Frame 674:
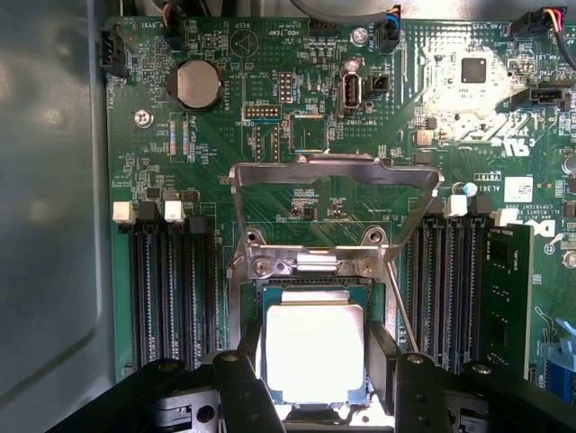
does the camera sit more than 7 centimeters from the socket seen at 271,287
Yes
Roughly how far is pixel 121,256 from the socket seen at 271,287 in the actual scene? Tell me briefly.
Somewhere around 6.8 centimeters.
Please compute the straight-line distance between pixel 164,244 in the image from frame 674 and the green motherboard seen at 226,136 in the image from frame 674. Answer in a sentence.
My estimate is 5.5 centimeters.
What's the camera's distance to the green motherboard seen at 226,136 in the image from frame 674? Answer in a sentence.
The camera is 15.8 centimeters from the green motherboard seen at 226,136 in the image from frame 674.
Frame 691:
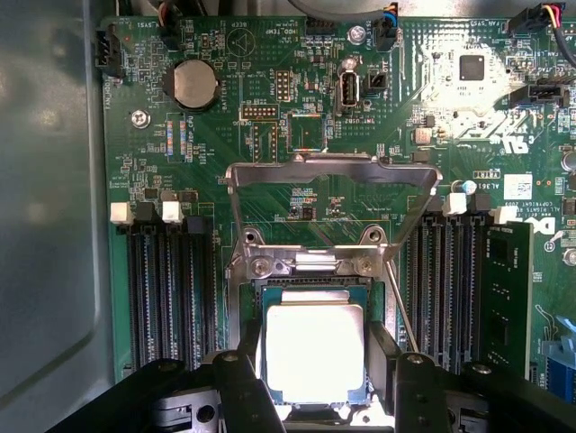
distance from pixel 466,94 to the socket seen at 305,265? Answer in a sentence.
They're about 10.5 centimeters apart.
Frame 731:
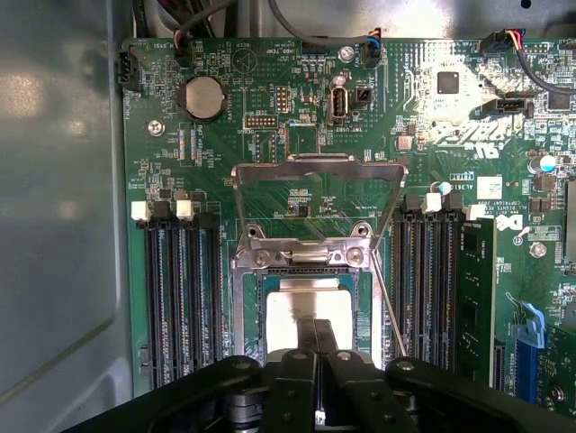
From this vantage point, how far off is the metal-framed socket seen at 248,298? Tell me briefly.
Depth: 18.0 centimeters.
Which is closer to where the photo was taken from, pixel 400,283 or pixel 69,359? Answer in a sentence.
Pixel 69,359 is closer.
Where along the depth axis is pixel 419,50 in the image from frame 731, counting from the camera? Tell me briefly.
Depth: 17.8 centimeters.
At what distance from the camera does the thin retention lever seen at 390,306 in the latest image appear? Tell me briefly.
Estimated at 16.5 centimeters.
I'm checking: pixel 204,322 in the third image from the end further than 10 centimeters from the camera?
Yes
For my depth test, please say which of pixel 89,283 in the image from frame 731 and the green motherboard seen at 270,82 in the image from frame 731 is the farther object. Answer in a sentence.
The green motherboard seen at 270,82 in the image from frame 731 is the more distant one.
